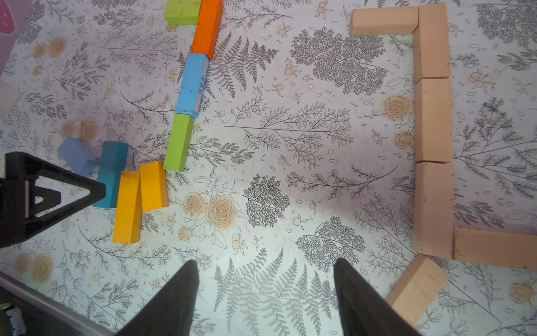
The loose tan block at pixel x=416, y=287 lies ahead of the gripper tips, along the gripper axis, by 0.057 m.
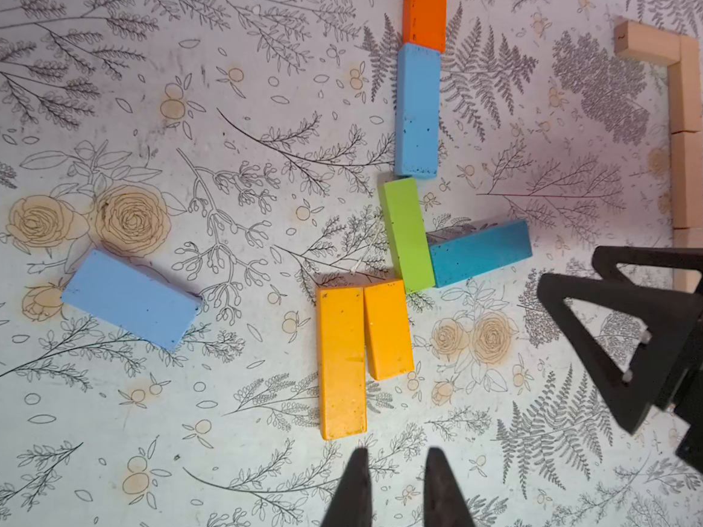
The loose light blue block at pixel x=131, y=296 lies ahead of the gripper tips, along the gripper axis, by 0.115 m.
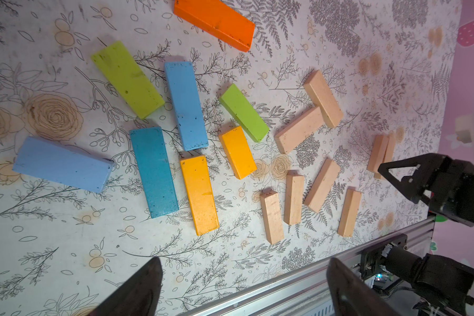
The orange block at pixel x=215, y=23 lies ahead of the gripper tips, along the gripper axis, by 0.178 m.
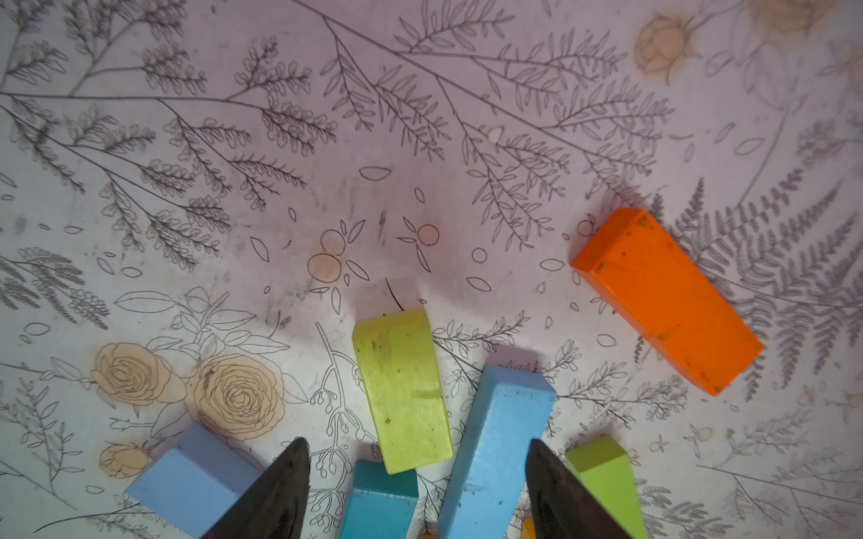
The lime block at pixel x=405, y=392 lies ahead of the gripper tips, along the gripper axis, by 0.024 m.
